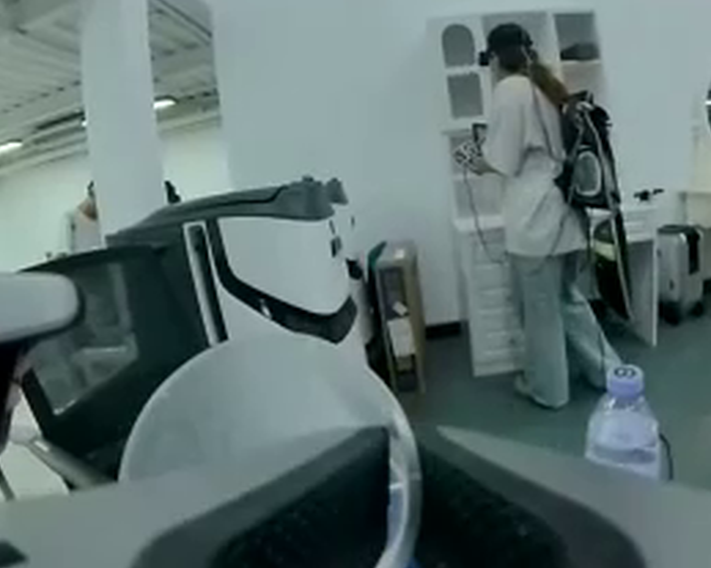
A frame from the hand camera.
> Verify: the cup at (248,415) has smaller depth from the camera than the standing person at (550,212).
yes
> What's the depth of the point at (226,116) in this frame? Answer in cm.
238.1 cm
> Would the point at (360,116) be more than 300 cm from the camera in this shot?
no
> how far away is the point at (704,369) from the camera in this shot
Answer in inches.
60.2 in
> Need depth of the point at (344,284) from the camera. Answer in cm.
142.0 cm
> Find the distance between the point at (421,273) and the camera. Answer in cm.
246.0 cm
